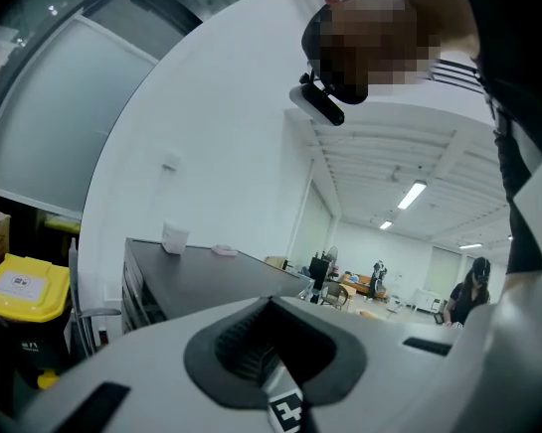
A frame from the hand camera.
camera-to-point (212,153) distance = 0.95 metres.
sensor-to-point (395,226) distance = 4.42 metres.
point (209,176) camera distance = 0.97 metres.
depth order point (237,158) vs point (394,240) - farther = Point (394,240).
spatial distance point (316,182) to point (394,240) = 4.20 metres.
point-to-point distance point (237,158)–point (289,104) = 0.95 metres.
